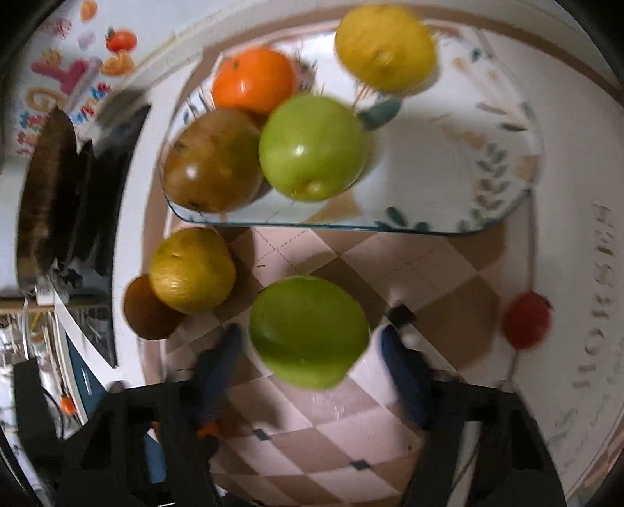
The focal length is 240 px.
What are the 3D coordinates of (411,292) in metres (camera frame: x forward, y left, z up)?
(0.128, -0.057, -0.016)

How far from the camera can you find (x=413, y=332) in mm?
127

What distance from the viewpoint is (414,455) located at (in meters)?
0.119

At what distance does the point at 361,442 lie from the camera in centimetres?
13.3

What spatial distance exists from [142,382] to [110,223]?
0.716 ft

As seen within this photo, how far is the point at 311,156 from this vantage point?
9.5cm

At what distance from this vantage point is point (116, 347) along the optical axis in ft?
0.818

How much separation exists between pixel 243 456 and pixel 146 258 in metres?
0.222

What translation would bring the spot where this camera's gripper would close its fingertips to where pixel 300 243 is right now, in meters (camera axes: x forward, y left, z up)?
(0.023, 0.007, 0.050)

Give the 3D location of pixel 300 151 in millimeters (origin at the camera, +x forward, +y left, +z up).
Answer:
(95, 4, 48)

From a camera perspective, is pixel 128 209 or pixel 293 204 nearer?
pixel 293 204

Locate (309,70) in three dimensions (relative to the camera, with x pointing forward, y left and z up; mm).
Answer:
(144, 0, 153)

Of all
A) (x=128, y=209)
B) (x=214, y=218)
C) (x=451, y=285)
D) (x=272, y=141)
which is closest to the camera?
(x=272, y=141)

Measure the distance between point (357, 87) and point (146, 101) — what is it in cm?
35.4

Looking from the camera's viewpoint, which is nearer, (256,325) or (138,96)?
(256,325)

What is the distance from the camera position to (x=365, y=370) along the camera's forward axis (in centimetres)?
13.6

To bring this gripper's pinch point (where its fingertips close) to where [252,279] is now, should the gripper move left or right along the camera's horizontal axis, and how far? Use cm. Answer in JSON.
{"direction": "left", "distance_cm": 4.1}

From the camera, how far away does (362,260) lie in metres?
0.139

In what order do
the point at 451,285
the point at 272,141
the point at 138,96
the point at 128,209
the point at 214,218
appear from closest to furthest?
the point at 272,141 → the point at 451,285 → the point at 214,218 → the point at 128,209 → the point at 138,96

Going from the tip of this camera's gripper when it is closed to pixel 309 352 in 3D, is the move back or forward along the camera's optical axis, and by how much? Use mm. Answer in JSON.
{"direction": "back", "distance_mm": 31}

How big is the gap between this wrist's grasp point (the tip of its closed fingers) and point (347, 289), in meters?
0.033

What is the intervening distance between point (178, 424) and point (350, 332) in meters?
0.077

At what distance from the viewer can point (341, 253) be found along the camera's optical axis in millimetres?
143

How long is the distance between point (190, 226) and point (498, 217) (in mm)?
216

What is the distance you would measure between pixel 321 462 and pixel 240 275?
161 millimetres

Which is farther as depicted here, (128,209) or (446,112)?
(128,209)

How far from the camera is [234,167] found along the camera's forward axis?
4.28 inches
